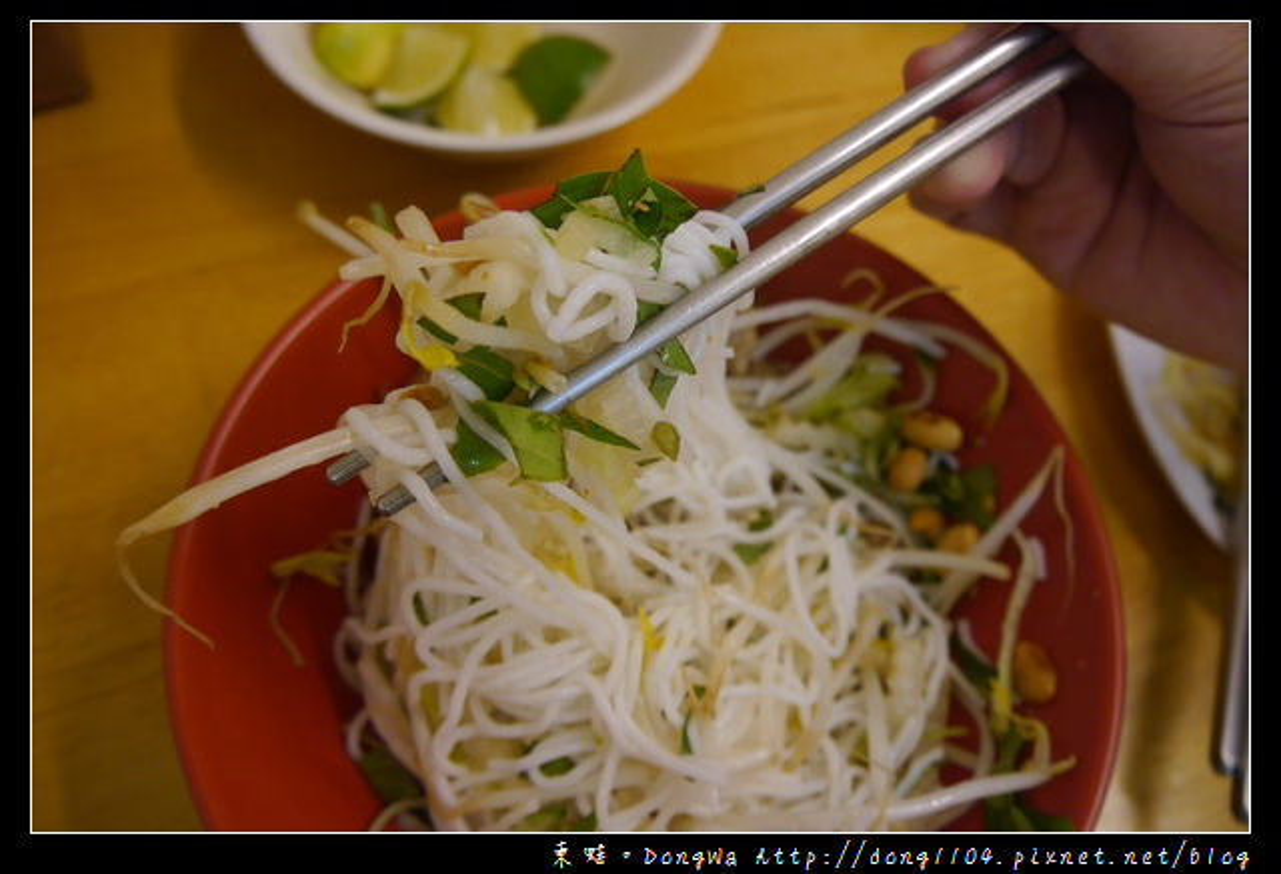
* **camera-to-stainless steel chopsticks located at x=825, y=217 distance:** 235 mm.
* **camera-to-red bowl located at x=311, y=705 distance:** 291 mm.
* **camera-to-white bowl located at x=597, y=111 distance:** 391 mm.
* **camera-to-point at x=595, y=427 distance:** 229 mm.
* **camera-to-point at x=237, y=681 distance:** 270 mm.
* **camera-to-point at x=177, y=185 distance:** 374 mm.
* **the point at x=765, y=43 z-depth:** 411 mm.
* **distance between the white bowl located at x=597, y=111 and the point at x=595, y=427:** 186 mm.
